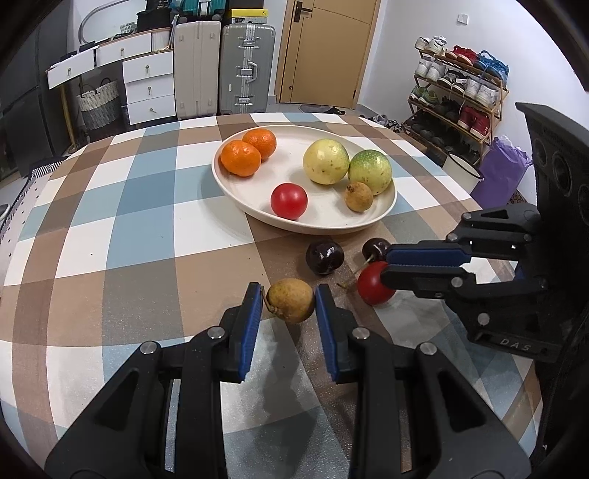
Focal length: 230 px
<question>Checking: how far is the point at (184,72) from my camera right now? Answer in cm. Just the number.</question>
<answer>116.1</answer>
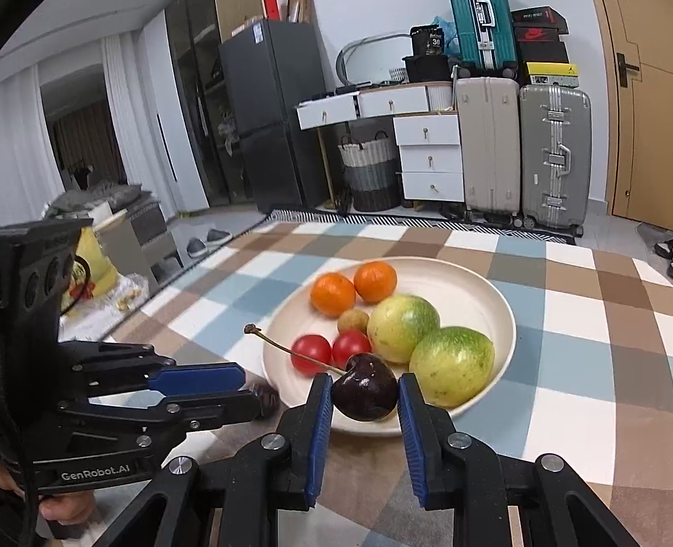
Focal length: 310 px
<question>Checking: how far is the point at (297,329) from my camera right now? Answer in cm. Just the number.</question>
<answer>30.3</answer>
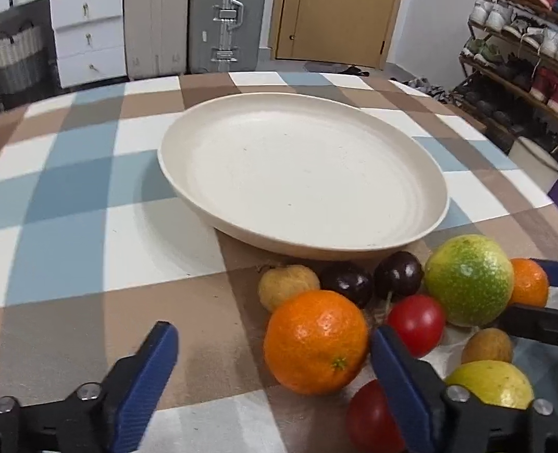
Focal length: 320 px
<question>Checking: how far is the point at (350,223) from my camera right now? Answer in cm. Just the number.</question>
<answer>21.4</answer>
